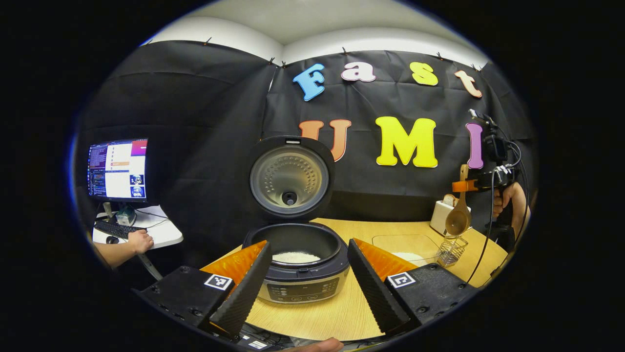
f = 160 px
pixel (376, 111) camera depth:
70.6 cm
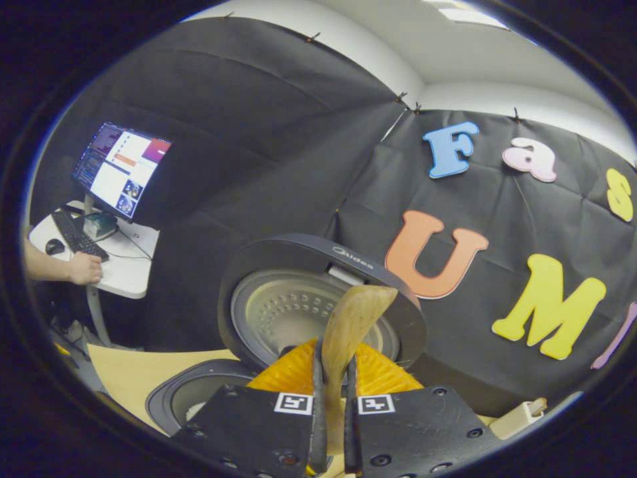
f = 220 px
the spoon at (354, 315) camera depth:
10.0 cm
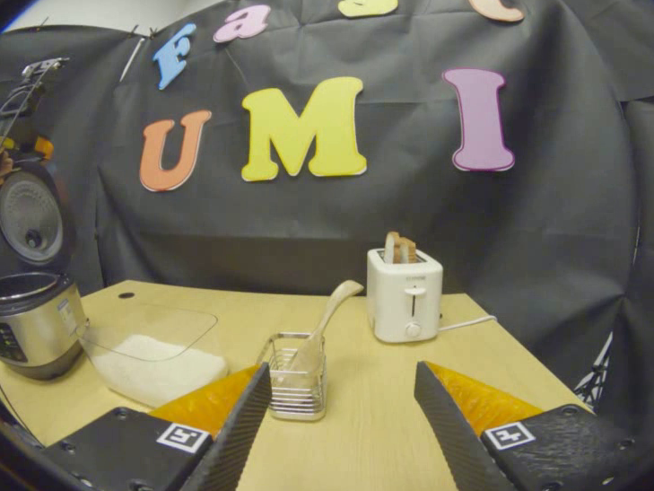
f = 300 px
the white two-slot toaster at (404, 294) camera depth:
47.3 cm
